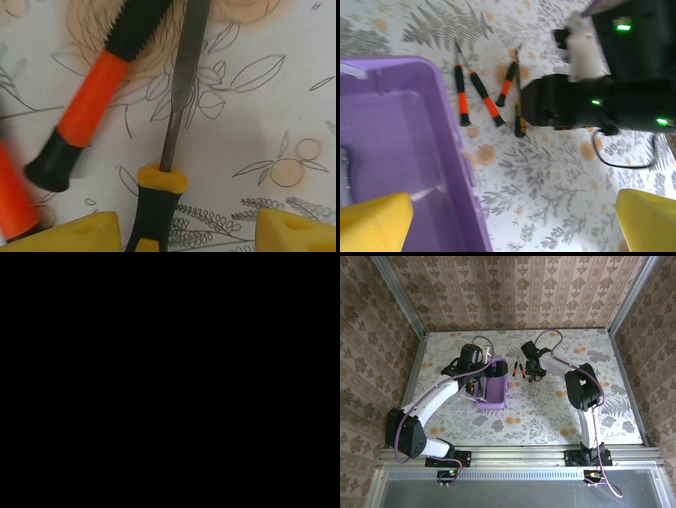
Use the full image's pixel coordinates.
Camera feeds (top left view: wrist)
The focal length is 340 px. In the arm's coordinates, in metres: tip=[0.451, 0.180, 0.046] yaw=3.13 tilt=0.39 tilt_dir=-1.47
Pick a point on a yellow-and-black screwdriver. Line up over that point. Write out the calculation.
Yellow-and-black screwdriver: at (151, 238)
Going straight down, the gripper lands at: (190, 195)
Offset right in the image ≈ -0.013 m
Offset up in the image ≈ -0.011 m
Image right, in the arm's axes = (cos(yaw), sin(yaw)) = (cos(3.13), sin(3.13)) = (-1.000, 0.012)
Image up, in the arm's axes = (-sin(yaw), cos(yaw)) = (-0.012, -1.000)
Move = offset right × image right + offset up × image up = -0.013 × (-1.000, 0.012) + (-0.011) × (-0.012, -1.000) = (0.013, 0.011) m
Goal = tip + move = (0.451, 0.180) + (0.013, 0.011) = (0.464, 0.191) m
Distance to move = √(0.013² + 0.011²) = 0.017 m
Lined up already (within 0.02 m)? 0.017 < 0.02, so yes
